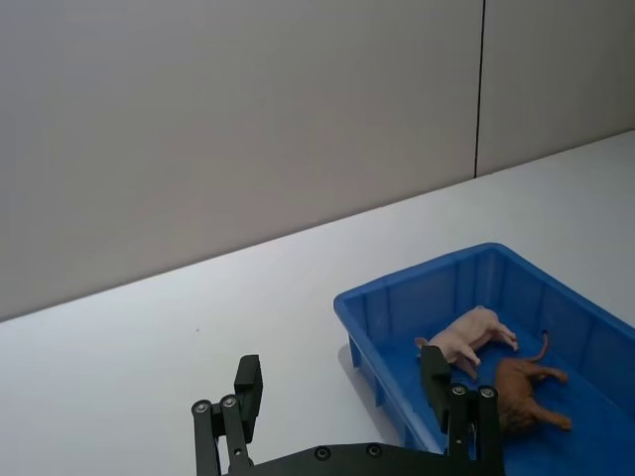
Q: Compute the depth of the surface at 113,390 in camera coordinates. A rough figure will do.
A: 0.36 m
Q: Tell me the distance from the camera to the surface at 342,270. A rough figure will do.
A: 0.49 m
Q: From where this photo was taken, how far away is the surface at 141,158? A rough figure will do.
A: 0.47 m
Q: Between the surface at 350,401 and the surface at 6,247, what's closest to the camera?
A: the surface at 350,401
Q: Looking at this photo, what's the depth of the surface at 167,365? A rough figure will do.
A: 0.38 m
